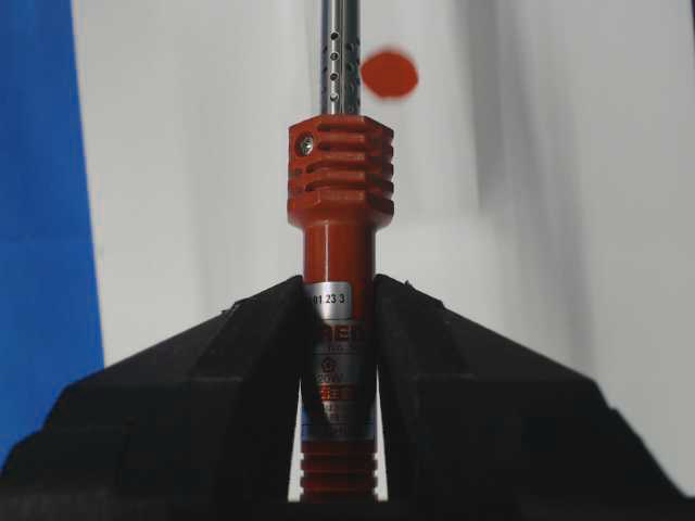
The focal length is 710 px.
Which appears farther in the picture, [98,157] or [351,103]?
[98,157]

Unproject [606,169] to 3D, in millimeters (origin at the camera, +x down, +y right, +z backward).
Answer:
(-36, 95, -255)

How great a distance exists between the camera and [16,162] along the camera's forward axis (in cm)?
26.6

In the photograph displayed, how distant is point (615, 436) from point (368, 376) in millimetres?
78

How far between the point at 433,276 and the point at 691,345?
3.77 inches

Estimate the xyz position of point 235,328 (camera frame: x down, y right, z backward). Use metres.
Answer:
(0.009, -0.017, -0.108)

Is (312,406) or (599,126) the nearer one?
(312,406)

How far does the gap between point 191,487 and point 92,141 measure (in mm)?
220

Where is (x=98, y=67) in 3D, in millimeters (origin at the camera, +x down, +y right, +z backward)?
(-75, -90, -259)

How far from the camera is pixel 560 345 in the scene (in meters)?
0.26

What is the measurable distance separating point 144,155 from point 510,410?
0.698ft

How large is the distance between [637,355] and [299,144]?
16.4cm

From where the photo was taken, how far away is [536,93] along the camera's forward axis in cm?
25.6

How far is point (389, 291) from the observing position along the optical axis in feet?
0.45

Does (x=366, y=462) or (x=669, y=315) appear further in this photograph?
(x=669, y=315)

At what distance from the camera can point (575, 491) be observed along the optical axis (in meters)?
0.07

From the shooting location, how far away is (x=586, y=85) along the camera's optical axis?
25.5cm

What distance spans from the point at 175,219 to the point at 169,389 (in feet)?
0.61

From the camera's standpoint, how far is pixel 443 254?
25.7cm

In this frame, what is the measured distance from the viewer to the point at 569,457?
0.07 meters

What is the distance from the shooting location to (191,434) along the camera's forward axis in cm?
7.2
